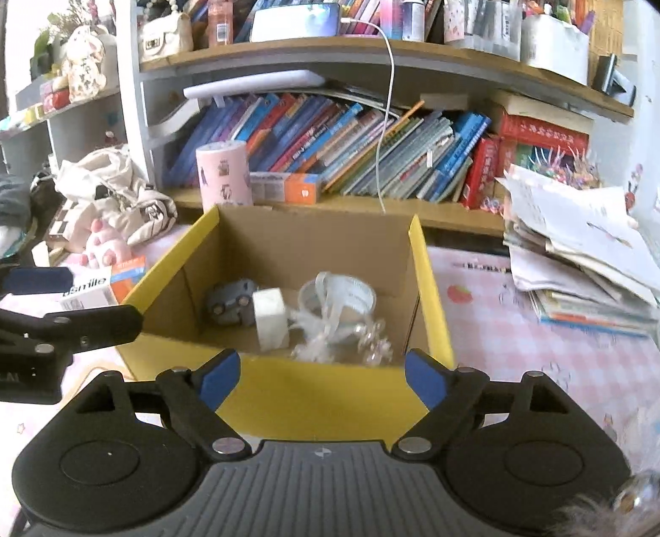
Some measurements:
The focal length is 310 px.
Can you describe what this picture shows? A black gripper faces a yellow box holding a few small items on a cluttered desk, with shelves of books behind it and a stack of papers to the right.
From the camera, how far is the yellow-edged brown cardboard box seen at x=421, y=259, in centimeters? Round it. 28
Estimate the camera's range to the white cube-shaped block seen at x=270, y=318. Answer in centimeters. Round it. 30
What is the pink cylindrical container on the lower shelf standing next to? An orange and white box and a row of books
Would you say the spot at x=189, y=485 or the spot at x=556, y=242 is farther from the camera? spot at x=556, y=242
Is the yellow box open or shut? The yellow box is open at the top.
